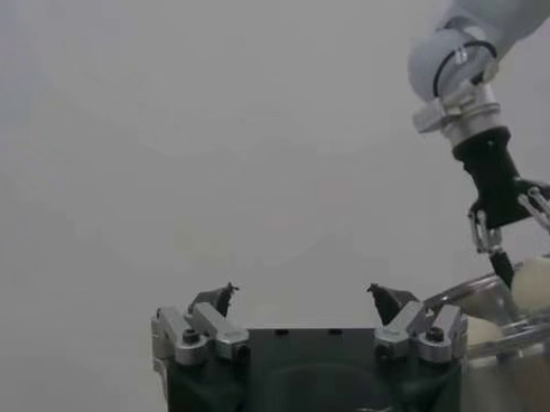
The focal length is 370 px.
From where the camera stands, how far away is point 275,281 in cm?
70.6

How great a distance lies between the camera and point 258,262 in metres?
0.708

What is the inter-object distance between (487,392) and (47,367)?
71.0 centimetres

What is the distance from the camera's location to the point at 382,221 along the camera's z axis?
2.389 feet

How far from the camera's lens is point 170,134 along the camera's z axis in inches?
28.57

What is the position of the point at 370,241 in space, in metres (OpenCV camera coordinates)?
(0.188, 0.069, 0.723)

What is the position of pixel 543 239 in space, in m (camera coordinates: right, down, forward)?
(0.556, 0.068, 0.743)

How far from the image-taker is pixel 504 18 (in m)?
0.400

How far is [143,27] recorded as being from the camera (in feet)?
2.432

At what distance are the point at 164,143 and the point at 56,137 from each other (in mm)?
201

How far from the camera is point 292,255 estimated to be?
2.337 feet

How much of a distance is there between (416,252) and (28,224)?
2.437 ft

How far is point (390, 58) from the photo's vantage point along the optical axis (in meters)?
0.780

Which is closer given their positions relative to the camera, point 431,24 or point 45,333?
point 45,333

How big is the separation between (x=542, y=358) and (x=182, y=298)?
22.53 inches

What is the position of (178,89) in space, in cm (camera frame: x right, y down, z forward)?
(-19.2, -23.2, 73.7)

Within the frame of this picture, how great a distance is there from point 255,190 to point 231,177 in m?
0.055

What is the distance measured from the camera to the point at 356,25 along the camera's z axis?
0.781m

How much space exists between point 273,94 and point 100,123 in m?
0.344
